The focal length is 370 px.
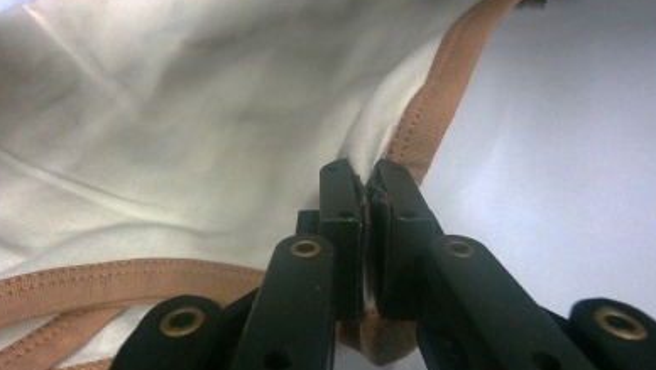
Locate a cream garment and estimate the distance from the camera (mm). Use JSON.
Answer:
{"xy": [161, 119], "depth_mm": 150}

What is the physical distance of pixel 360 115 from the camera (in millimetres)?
124

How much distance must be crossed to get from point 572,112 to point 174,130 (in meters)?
0.15

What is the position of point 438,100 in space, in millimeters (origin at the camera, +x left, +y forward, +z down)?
(-36, 119, -27)

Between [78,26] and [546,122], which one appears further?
[78,26]

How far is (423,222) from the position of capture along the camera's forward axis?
0.08 m

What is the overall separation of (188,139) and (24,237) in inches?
2.49

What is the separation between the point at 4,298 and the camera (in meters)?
0.10

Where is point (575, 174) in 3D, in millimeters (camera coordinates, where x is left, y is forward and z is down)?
(-78, 115, -3)

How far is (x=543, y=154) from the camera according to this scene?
0.12 metres

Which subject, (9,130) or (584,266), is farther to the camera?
(9,130)

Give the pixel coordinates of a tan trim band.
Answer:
(445, 78)

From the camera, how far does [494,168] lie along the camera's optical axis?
4.75 inches

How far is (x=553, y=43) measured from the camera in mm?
140

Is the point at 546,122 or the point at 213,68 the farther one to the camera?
the point at 213,68

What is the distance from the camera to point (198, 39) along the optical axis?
0.17 metres

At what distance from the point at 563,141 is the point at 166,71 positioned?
6.29 inches

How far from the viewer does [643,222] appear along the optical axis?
0.349ft

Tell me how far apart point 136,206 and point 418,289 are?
9.8 cm
